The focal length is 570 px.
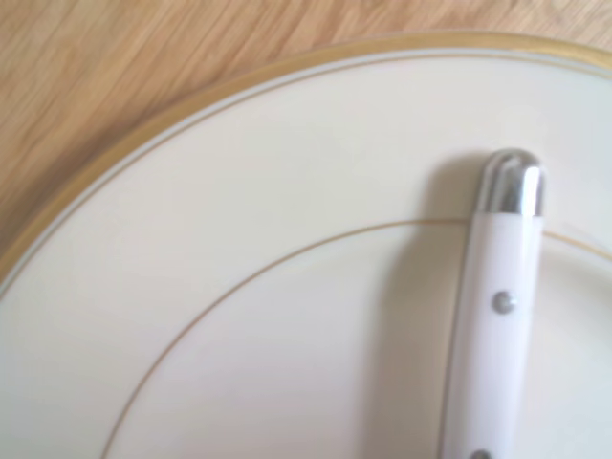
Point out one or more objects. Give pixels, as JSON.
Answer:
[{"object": "gold-rimmed plate", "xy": [240, 240]}]

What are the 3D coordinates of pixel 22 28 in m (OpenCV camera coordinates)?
(-0.076, -0.053, 0.150)

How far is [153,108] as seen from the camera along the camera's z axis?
5.90 inches

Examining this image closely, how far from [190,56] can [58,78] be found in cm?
3.5

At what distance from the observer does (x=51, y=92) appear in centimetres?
15.1

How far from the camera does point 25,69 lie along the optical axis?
5.92 inches

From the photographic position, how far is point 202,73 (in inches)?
5.89

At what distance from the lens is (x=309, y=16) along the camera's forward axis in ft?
0.484

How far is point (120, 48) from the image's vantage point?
150 mm

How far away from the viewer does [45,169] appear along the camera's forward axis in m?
0.152

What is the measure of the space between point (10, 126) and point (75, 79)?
0.069ft

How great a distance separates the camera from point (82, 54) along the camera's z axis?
0.492 ft

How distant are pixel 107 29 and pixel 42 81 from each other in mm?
22

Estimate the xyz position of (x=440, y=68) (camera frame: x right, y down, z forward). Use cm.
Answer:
(2.8, -3.7, 12.8)
